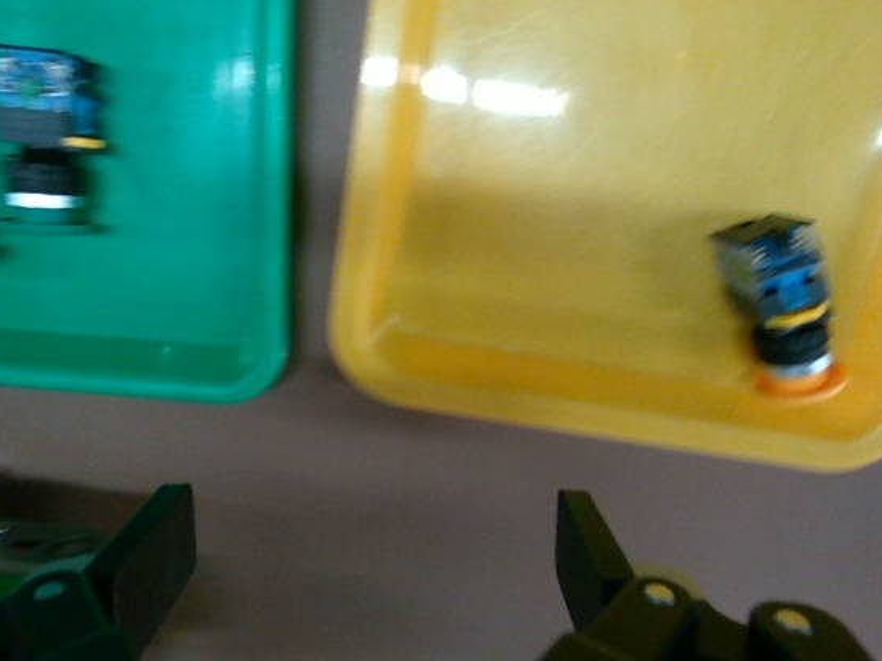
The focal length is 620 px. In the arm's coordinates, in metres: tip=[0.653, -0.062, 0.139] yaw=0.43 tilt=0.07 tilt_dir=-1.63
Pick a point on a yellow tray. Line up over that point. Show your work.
Yellow tray: pixel (607, 77)
Going straight down, the gripper lands at: (404, 363)
Gap right in the picture ≈ 0.091 m
Gap up in the picture ≈ 0.126 m
Picture right, in the arm's axes = (cos(yaw), sin(yaw)) = (cos(0.43), sin(0.43)) = (0.909, 0.417)
Picture up, in the arm's axes = (-sin(yaw), cos(yaw)) = (-0.417, 0.909)
Move = gap right · picture right + gap up · picture up = 0.091 · (0.909, 0.417) + 0.126 · (-0.417, 0.909) = (0.030, 0.152) m
Target = tip + move = (0.653, -0.062) + (0.030, 0.152) = (0.683, 0.090) m
Distance to move = √(0.030² + 0.152²) = 0.155 m
Lined up to begin with (within 0.02 m)? 0.155 ≥ 0.02, so no
